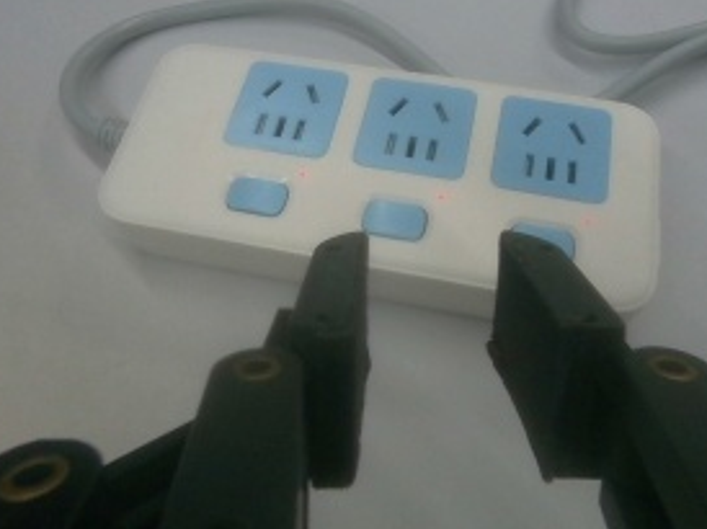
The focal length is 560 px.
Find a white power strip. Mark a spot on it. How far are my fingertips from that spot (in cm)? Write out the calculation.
Where the fingertips would meet: pixel (427, 272), depth: about 11.2 cm
White power strip: pixel (282, 153), depth: about 17.3 cm
Ahead = object depth - fingertip depth = 17.3 - 11.2 = 6.1 cm
Right of the fingertips: about -4.0 cm
Down from the fingertips: about -3.3 cm
Distance = sqrt(ahead^2 + right^2 + down^2) = sqrt(6.1^2 + (-4.0)^2 + (-3.3)^2) = 8.0 cm
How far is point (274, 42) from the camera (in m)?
0.23
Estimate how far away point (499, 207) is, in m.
0.16
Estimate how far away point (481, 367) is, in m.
0.17
